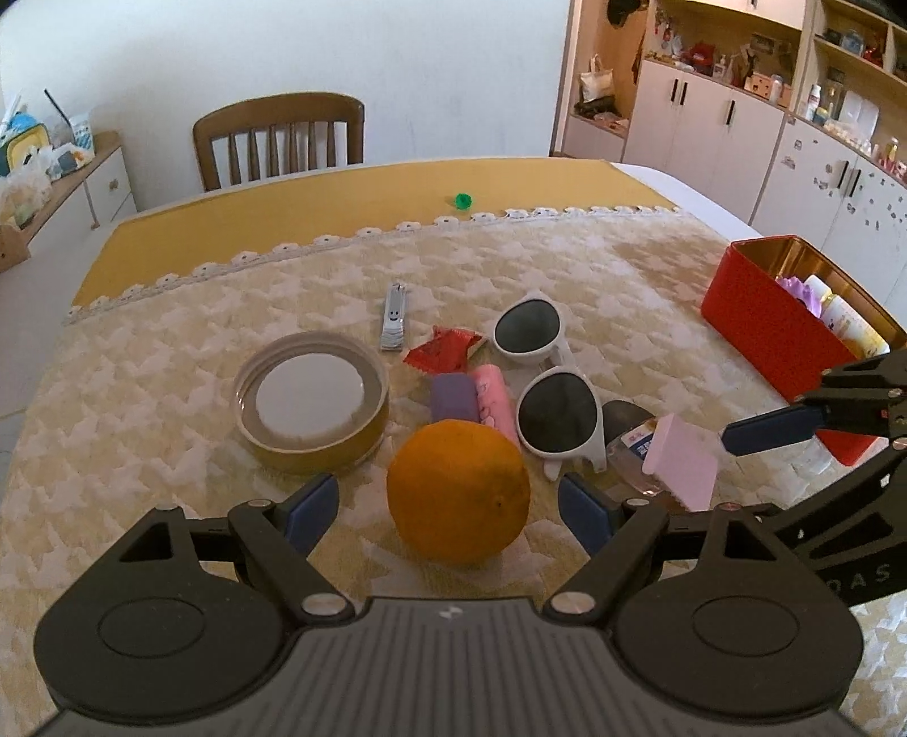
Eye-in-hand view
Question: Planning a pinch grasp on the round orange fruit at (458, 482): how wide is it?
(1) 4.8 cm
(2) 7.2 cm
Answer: 1

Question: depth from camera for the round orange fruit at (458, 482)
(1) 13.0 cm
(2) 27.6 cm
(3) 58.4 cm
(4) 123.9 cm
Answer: 1

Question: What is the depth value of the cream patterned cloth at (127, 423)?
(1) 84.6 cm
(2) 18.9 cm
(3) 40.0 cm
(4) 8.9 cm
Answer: 2

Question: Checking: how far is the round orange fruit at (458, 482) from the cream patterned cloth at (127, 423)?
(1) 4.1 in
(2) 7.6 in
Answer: 2

